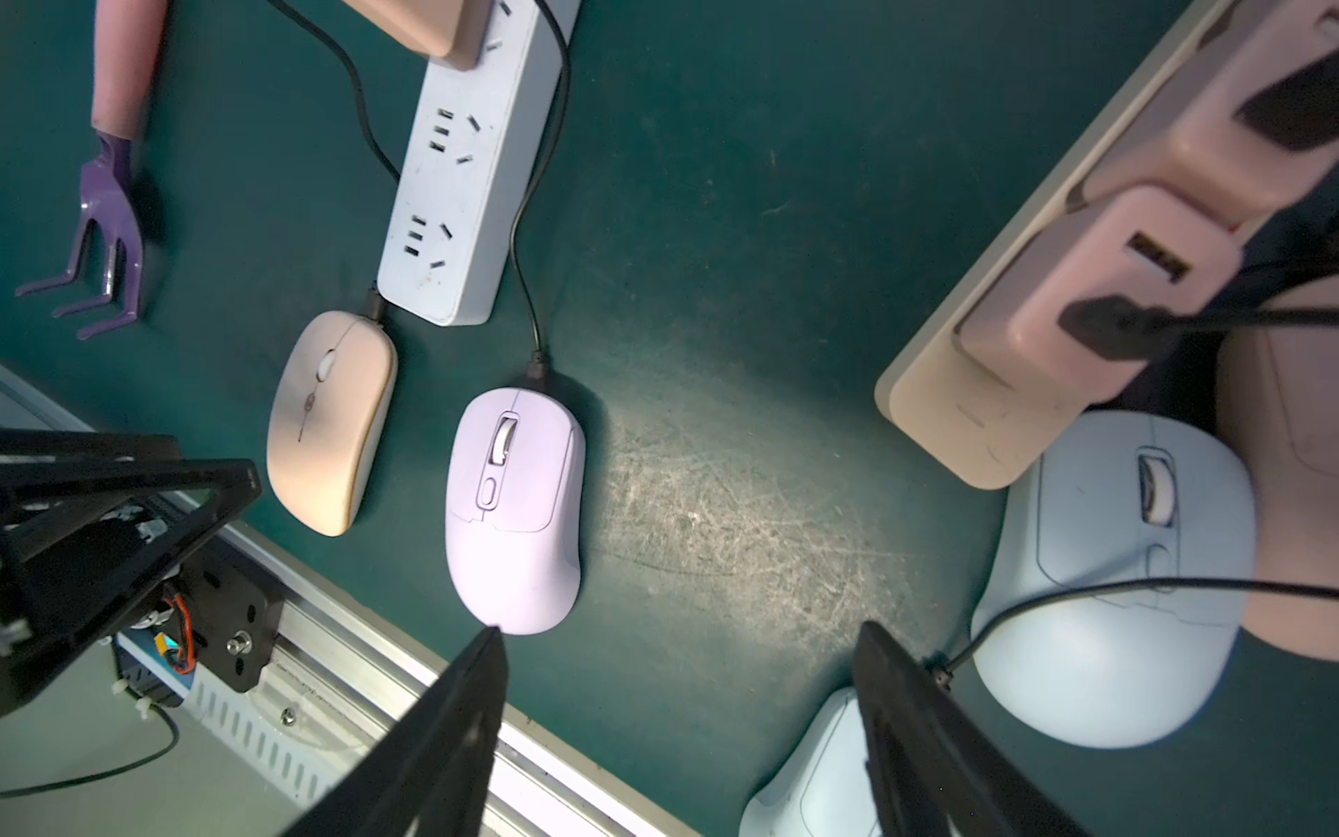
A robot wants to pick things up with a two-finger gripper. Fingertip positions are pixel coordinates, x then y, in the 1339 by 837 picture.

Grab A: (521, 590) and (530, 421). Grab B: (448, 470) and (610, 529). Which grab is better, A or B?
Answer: B

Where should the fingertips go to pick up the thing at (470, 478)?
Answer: [[453, 421], [610, 515]]

